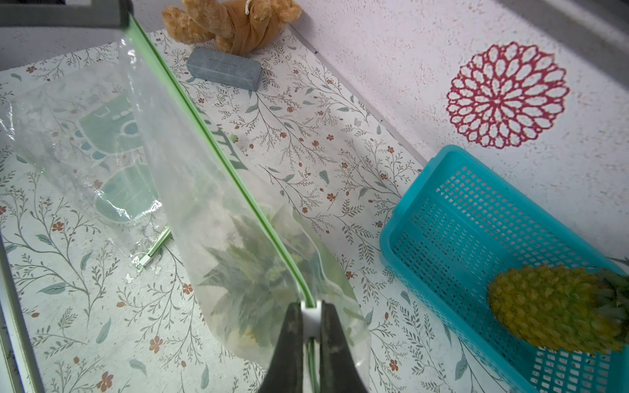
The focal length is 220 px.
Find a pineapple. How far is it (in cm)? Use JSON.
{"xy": [560, 307], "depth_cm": 29.7}
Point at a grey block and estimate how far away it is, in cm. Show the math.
Location: (226, 68)
Endpoints: (188, 59), (261, 77)
Apparent size = sqrt((261 - 188)^2 + (77 - 59)^2) = 75 px
True size: about 16.8 cm
Distance = focal length * true size / apparent size = 220 * 16.8 / 75 = 49.3 cm
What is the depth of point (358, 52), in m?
0.567
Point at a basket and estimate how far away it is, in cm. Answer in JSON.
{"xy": [466, 228], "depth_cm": 46.5}
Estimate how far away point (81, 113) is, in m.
0.442
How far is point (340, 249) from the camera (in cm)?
41.1
